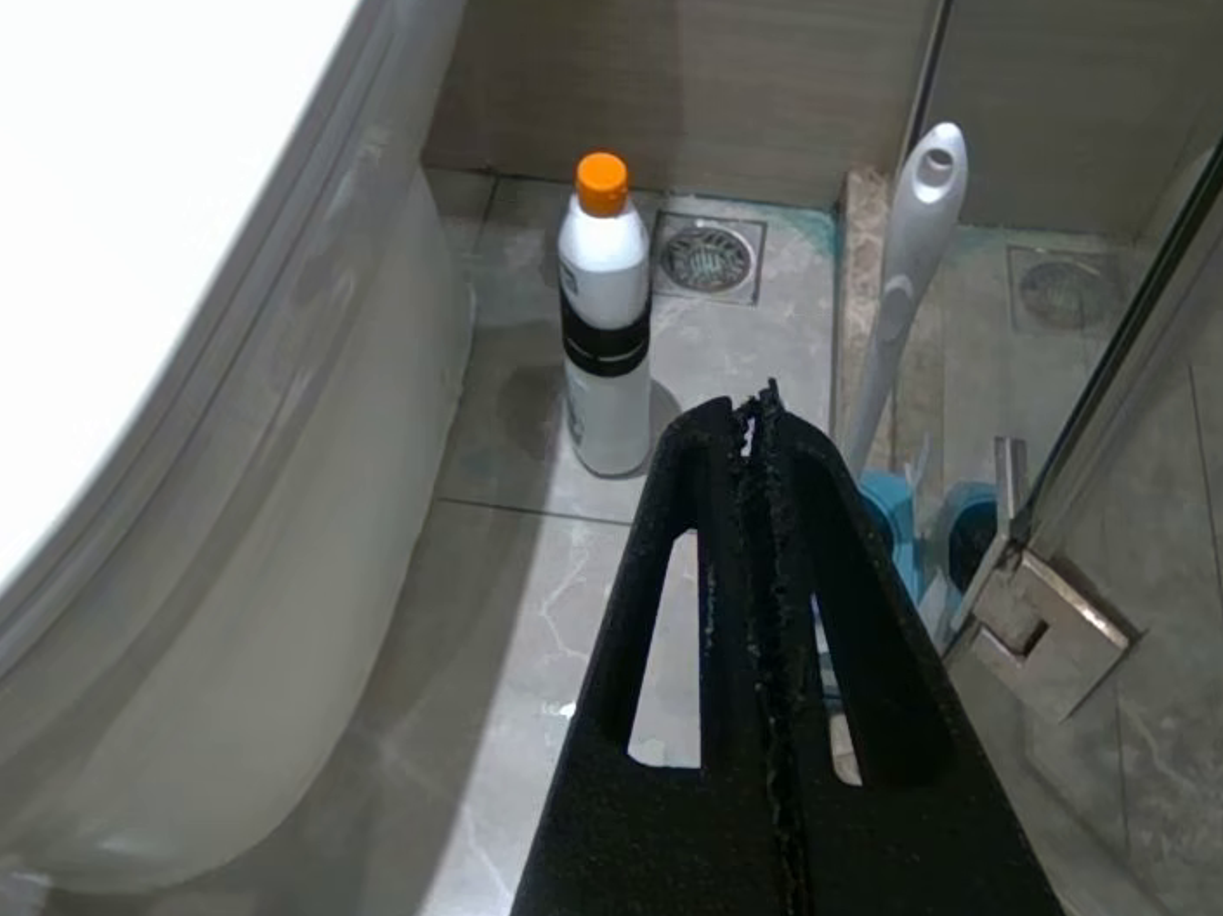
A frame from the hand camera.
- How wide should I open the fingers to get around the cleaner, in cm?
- 6.2 cm
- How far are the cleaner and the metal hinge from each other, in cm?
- 37.9 cm
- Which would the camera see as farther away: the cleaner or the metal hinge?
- the cleaner
